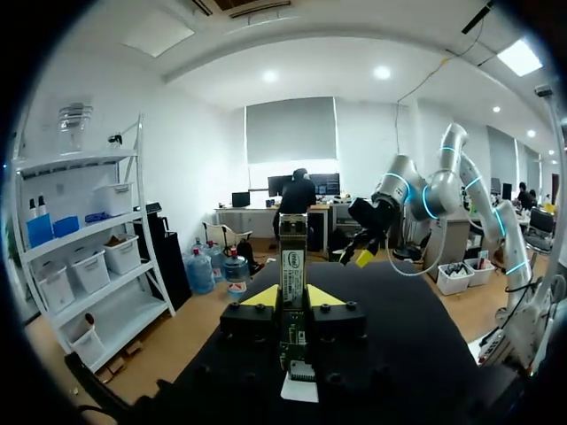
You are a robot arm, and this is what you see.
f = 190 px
measured depth of pixel [309, 161]	3.05 m.
measured depth of pixel [300, 83]	2.23 m.
measured depth of pixel [329, 242]	2.62 m.
measured depth of pixel [174, 125]	1.82 m.
